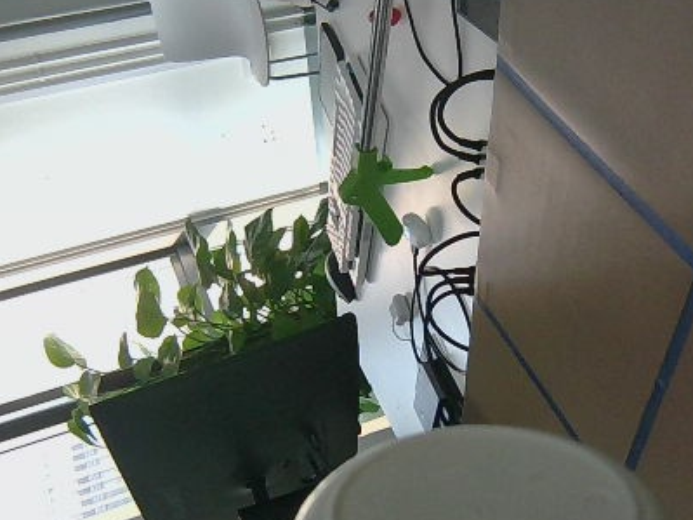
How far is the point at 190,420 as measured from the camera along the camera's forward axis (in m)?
0.96

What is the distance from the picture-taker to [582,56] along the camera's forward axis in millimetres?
484

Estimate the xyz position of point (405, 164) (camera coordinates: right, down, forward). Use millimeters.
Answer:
(78, -125, 1064)

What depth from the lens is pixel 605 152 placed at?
488 millimetres

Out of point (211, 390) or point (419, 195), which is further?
point (419, 195)

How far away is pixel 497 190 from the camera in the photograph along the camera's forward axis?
0.64 metres

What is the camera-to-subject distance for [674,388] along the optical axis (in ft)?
1.58

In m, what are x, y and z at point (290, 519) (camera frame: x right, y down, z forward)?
(-0.074, 0.346, 1.071)

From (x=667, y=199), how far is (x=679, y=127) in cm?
4.4

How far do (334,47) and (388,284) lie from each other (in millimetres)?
370

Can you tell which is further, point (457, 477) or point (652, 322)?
point (652, 322)

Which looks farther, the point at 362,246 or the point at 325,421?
the point at 362,246

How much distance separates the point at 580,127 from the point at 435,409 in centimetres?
71.1

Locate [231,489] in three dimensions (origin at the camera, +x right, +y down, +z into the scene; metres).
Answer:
(-0.157, 0.314, 1.108)

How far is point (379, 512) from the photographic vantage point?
116 mm

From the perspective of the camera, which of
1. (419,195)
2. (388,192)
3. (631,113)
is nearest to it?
(631,113)

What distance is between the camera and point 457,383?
43.05 inches

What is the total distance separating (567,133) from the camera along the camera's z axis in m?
0.52

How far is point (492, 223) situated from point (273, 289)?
2429mm

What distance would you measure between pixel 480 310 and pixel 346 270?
2.332 ft

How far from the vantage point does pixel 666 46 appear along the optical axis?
1.345ft

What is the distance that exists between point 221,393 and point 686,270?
0.63m

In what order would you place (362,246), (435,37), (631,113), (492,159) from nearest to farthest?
1. (631,113)
2. (492,159)
3. (435,37)
4. (362,246)
